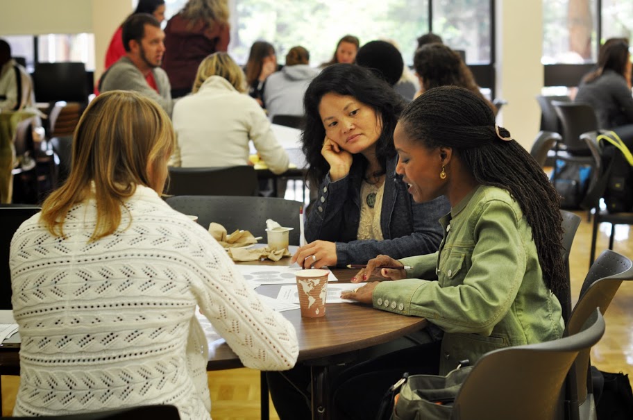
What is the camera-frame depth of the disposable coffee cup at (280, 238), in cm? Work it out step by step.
Edge pixels: (266, 230), (291, 230)
True size parallel to the image plane ≈ 7.6 cm
Apparent size = 291 - 266 = 25 px
Focal length ≈ 1460 px
Distance = focal length · true size / apparent size = 1460 · 7.6 / 25 = 443.8 cm
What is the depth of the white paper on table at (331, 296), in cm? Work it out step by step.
Edge pixels: (281, 286), (362, 285)
True size parallel to the image plane ≈ 20.1 cm
Apparent size = √((362 - 281)² + (286 - 285)²) = 81 px
Distance = focal length · true size / apparent size = 1460 · 20.1 / 81 = 362.3 cm
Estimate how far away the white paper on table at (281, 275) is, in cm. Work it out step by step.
Edge pixels: (241, 274), (336, 276)
True size parallel to the image plane ≈ 25.9 cm
Apparent size = √((336 - 241)² + (276 - 274)²) = 95 px
Distance = focal length · true size / apparent size = 1460 · 25.9 / 95 = 398.0 cm
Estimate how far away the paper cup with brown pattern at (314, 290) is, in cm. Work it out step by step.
Edge pixels: (312, 269), (312, 318)
True size parallel to the image plane ≈ 10.7 cm
Apparent size = 318 - 269 = 49 px
Distance = focal length · true size / apparent size = 1460 · 10.7 / 49 = 318.8 cm
